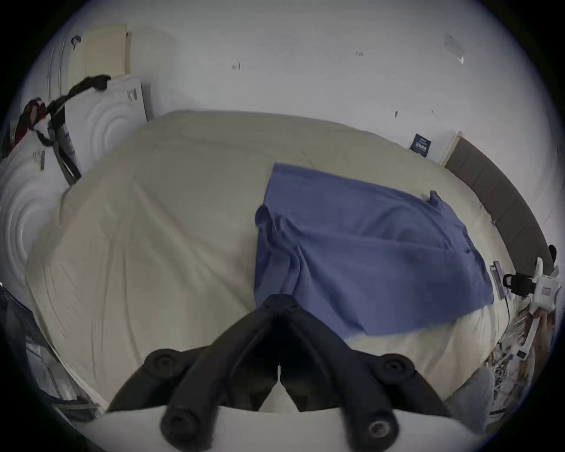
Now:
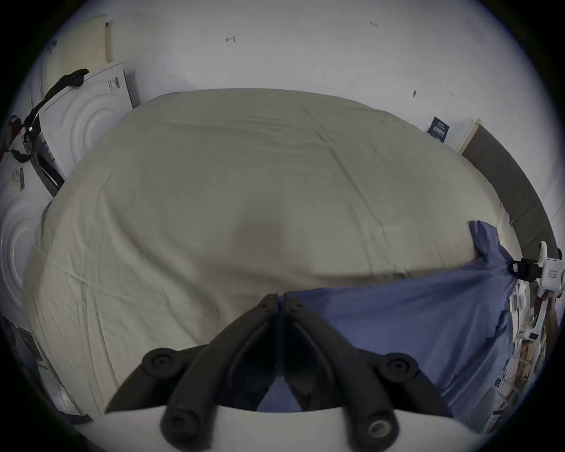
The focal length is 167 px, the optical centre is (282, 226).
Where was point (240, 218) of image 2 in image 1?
[245, 198]
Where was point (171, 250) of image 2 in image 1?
[196, 215]
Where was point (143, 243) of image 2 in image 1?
[173, 211]
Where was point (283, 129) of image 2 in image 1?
[276, 146]
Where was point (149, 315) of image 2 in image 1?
[174, 255]
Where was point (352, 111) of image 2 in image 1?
[336, 132]
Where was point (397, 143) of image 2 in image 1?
[371, 157]
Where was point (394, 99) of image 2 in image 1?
[377, 120]
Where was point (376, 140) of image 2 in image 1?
[350, 154]
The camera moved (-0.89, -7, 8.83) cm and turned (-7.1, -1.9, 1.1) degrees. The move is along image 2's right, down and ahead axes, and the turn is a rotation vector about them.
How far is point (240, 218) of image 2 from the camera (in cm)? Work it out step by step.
Same point in image 1: (245, 198)
Lens distortion: small
Corrected for the turn = (245, 198) rotated by (7.1, 1.9, -1.1) degrees = (249, 177)
Parallax in y = 177 - 218 = -41 px
Pixels from centre = 177 - 226 = -49 px
Depth = (focal length * move down - pixels from centre * move ahead) / parallax = (167 * (-7) - (-49) * 8.83) / (-41) = (-1169 - (-432.67)) / (-41) = -736.33 / (-41) = 18.0 cm
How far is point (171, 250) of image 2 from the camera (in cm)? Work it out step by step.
Same point in image 1: (196, 215)
Lens distortion: too large to triangulate
Depth: about 15.1 cm
